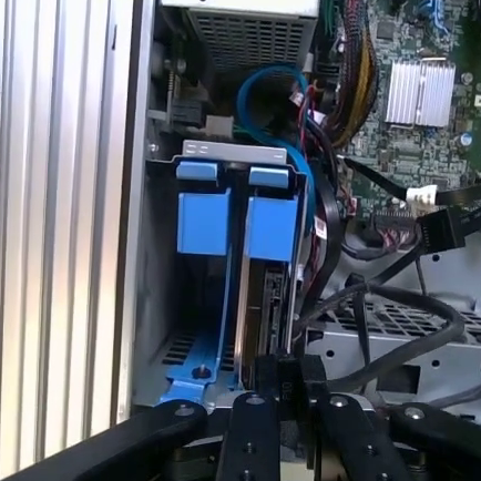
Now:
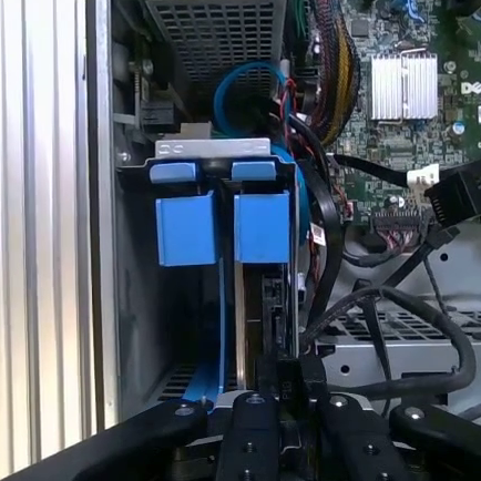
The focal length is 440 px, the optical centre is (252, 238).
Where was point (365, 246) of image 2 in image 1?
[364, 239]
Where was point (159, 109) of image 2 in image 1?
[188, 107]
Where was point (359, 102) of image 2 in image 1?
[375, 103]
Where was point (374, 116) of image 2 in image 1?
[387, 119]
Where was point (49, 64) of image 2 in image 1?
[81, 31]
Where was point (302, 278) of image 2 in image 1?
[301, 269]
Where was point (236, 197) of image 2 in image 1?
[251, 199]
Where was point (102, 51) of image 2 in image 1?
[144, 57]
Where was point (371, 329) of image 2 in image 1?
[358, 321]
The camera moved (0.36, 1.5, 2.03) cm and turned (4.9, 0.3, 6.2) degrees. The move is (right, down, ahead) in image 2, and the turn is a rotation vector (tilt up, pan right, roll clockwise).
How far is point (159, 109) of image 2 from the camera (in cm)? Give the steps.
Match in image 1: (188, 107)
Lens distortion: small
With the camera's turn undone = (188, 107) rotated by (-4.9, -0.3, -6.2) degrees = (175, 154)
Shift in y = 154 - 109 = 45 px
Pixels from centre = 154 - 238 = -84 px
Depth = (focal length · move down - pixels from centre · move ahead) / shift = (440 · 1.5 - (-84) · 2.03) / 45 = (660 - (-170.52)) / 45 = 830.52 / 45 = 18.5 cm
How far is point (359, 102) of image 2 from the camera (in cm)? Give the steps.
Match in image 1: (375, 103)
Lens distortion: small
With the camera's turn undone = (375, 103) rotated by (-4.9, -0.3, -6.2) degrees = (357, 131)
Shift in y = 131 - 102 = 29 px
Pixels from centre = 131 - 238 = -107 px
Depth = (focal length · move down - pixels from centre · move ahead) / shift = (440 · 1.5 - (-107) · 2.03) / 29 = (660 - (-217.21)) / 29 = 877.21 / 29 = 30.2 cm
